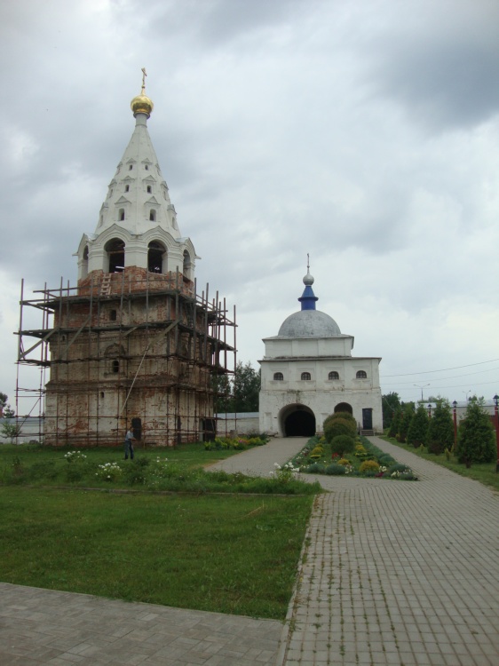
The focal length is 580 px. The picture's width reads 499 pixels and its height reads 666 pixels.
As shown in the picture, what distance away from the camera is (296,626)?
4891mm

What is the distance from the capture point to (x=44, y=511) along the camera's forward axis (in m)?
10.1

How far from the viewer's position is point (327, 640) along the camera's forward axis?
4609mm

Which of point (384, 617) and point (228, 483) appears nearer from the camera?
point (384, 617)

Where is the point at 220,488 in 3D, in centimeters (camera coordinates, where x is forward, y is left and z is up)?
(1198, 59, -320)

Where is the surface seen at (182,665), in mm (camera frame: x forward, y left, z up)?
(4172, 480, -2382)

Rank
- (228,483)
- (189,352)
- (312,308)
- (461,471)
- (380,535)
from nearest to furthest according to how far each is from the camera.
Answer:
(380,535), (228,483), (461,471), (189,352), (312,308)

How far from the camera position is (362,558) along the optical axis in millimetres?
6980

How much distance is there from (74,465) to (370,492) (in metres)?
7.35

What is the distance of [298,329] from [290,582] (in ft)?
129

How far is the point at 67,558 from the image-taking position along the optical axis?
7.05 meters

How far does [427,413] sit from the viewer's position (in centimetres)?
3384

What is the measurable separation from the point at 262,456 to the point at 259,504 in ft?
40.1

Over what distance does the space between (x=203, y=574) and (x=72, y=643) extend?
194cm

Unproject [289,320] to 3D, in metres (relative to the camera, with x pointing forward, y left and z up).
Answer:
(46.53, -3.16, 1.03)

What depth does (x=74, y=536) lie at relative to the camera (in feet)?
26.5

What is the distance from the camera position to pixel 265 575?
6.23 metres

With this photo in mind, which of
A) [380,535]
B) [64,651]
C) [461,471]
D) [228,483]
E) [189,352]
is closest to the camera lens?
[64,651]

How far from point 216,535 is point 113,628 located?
10.7 feet

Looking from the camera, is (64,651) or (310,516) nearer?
(64,651)

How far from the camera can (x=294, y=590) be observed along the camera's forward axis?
19.0 ft

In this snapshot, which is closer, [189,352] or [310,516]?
[310,516]

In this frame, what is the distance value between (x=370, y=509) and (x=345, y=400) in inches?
1155
